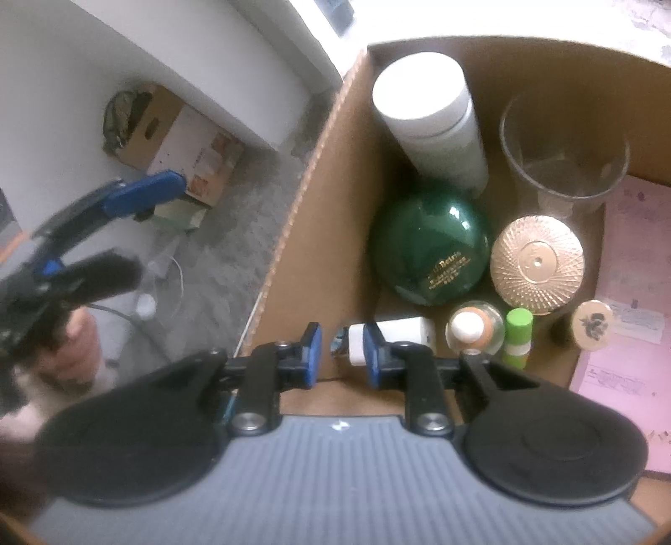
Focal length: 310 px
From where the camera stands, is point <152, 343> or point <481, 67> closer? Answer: point <481, 67>
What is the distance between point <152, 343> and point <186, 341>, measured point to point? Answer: 34.6 cm
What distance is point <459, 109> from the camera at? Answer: 14.9 cm
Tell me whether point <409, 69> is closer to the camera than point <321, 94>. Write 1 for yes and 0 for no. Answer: 1
